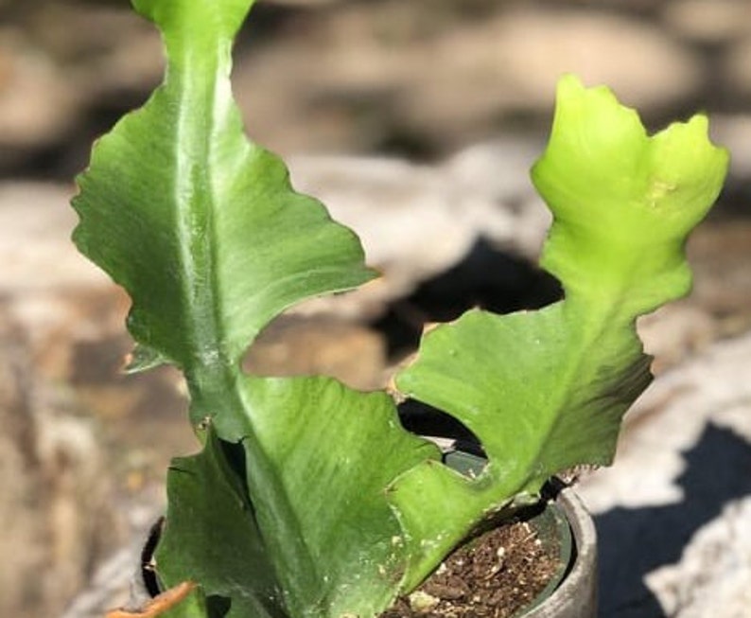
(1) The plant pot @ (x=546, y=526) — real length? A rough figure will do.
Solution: Approximately 0.12 metres.
